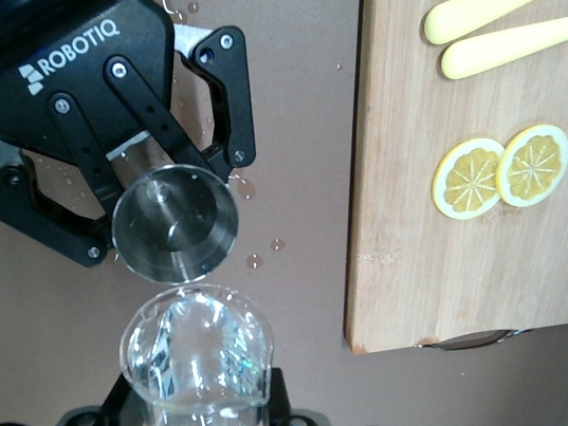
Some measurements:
What is the distance between the camera and the steel cup at (176, 238)? 154 mm
Measure the width of the steel cup at (176, 238) from the image. 46 mm
